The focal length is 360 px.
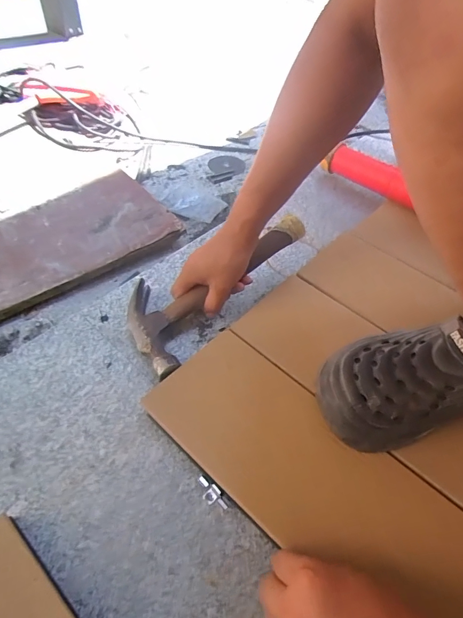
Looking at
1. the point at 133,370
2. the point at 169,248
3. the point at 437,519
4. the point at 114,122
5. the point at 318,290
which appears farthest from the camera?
the point at 114,122

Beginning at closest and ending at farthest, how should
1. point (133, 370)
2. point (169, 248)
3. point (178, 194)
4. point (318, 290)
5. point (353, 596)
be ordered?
point (353, 596) < point (133, 370) < point (318, 290) < point (169, 248) < point (178, 194)

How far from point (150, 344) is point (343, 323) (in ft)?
0.894

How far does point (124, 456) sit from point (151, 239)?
395 millimetres

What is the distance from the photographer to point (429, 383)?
1.232 feet

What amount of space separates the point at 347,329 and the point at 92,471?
1.204 ft

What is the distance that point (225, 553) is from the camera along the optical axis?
34.4 cm

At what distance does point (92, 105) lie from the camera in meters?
0.905

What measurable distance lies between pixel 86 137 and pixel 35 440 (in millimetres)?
769

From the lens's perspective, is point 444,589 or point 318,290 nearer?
point 444,589

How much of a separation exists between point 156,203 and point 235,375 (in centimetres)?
43.2

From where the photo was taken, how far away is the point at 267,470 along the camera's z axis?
1.276 feet

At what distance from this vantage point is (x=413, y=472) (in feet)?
1.297

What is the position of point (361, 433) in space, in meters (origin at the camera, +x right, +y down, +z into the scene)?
(0.131, 0.125, 0.368)

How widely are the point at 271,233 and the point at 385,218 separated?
0.272m

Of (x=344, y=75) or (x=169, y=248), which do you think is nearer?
(x=344, y=75)

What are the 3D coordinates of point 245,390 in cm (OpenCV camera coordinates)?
(1.7, 9.8, 43.8)

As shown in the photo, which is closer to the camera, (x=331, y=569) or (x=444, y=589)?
(x=331, y=569)

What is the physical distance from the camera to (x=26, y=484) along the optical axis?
368mm

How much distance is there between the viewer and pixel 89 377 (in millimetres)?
449

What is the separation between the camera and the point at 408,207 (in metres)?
0.678

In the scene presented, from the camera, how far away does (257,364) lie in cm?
45.6

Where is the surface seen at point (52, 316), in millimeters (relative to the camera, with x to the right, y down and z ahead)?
(-287, 12, 586)
